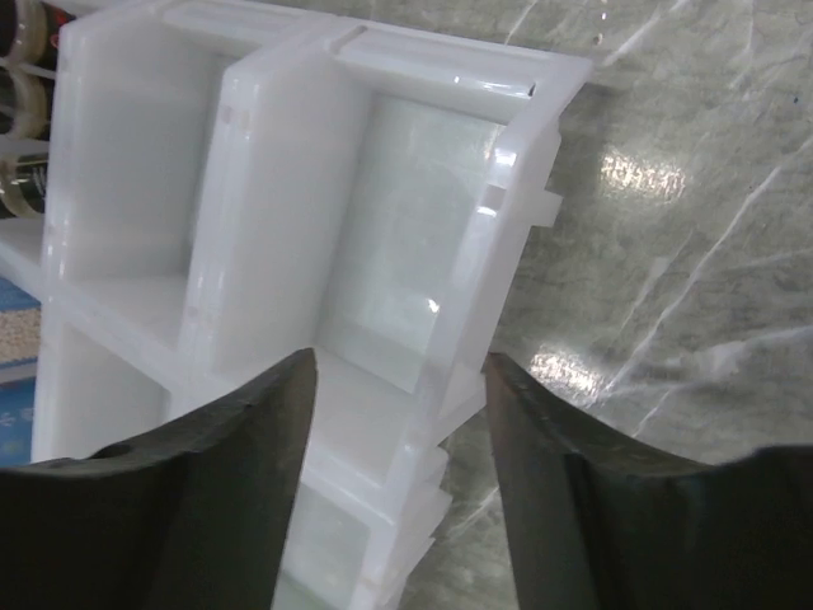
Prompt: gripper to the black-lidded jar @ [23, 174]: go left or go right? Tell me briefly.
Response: Should be left.

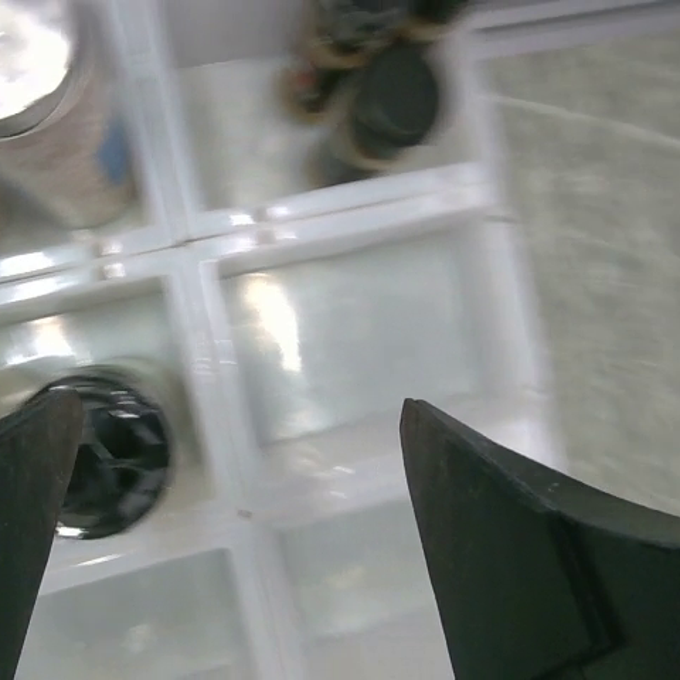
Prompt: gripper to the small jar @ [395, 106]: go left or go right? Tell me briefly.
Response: Should be right.

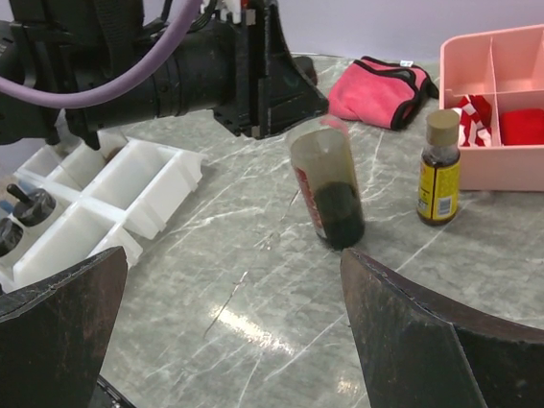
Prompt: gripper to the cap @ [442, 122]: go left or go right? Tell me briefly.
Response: Should be right.

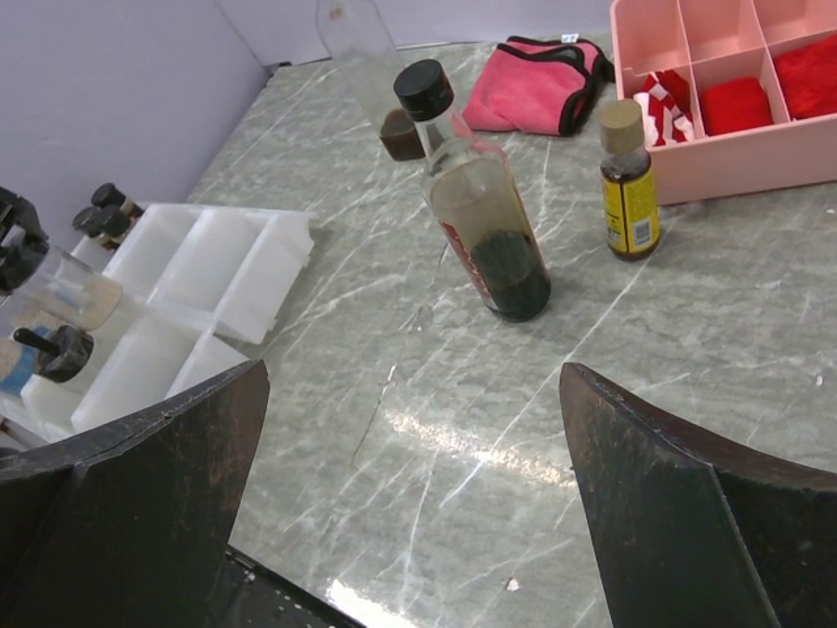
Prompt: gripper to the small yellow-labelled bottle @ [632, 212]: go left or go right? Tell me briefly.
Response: Should be right.

